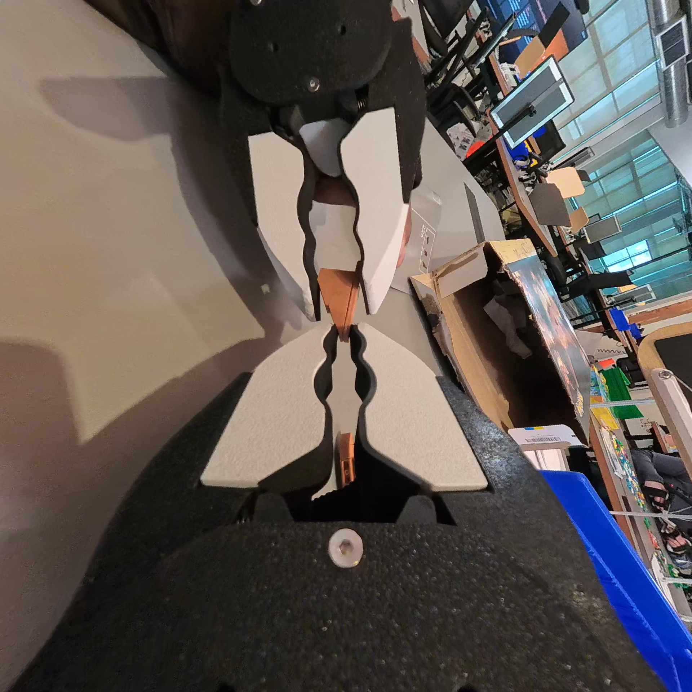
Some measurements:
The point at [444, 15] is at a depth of one hundred twenty-seven inches.
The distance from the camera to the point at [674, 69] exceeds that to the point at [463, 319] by one hundred seventy-two inches.
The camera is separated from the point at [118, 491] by five inches.
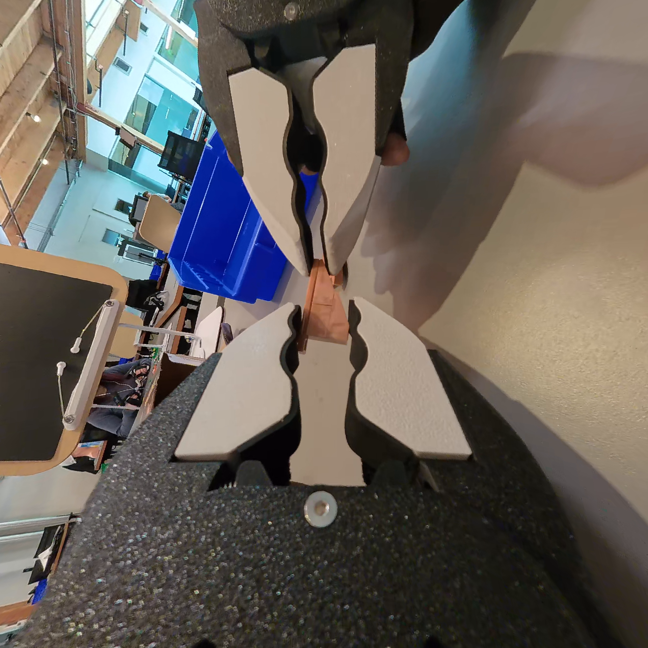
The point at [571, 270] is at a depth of four inches.
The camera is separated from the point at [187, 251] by twenty inches.
